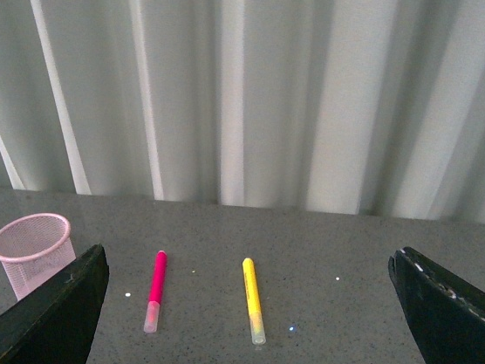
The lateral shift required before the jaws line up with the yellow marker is 4 centimeters right.
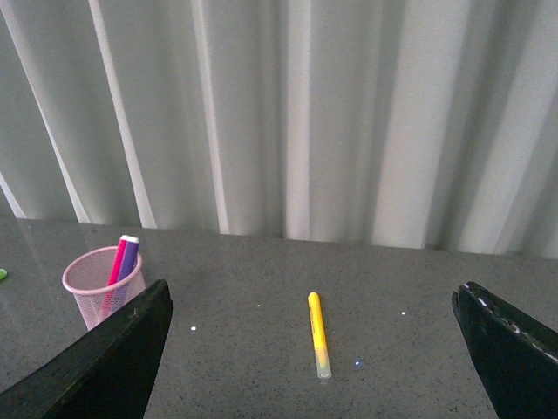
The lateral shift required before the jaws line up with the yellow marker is 4 centimeters right.
